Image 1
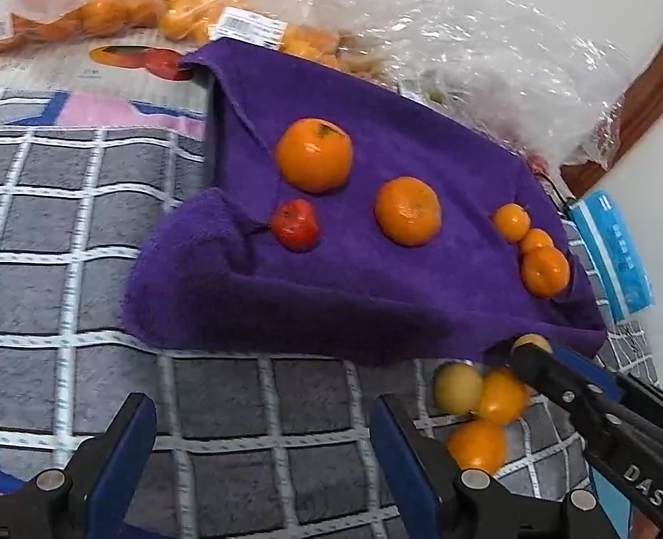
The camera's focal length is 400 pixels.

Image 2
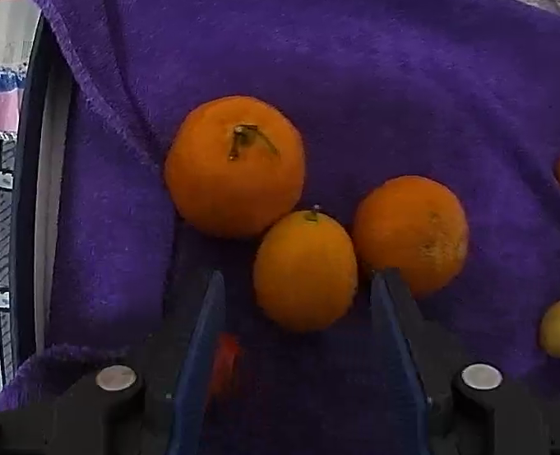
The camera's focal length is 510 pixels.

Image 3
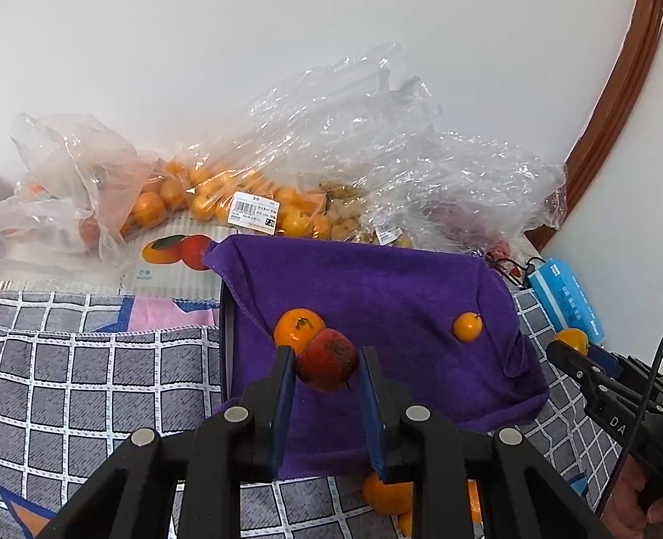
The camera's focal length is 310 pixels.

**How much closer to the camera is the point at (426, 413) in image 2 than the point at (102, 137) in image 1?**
11 cm

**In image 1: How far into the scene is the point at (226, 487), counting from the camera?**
12 cm

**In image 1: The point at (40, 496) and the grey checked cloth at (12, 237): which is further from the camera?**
The grey checked cloth at (12, 237)

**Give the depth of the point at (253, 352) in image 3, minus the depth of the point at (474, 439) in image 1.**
7 cm

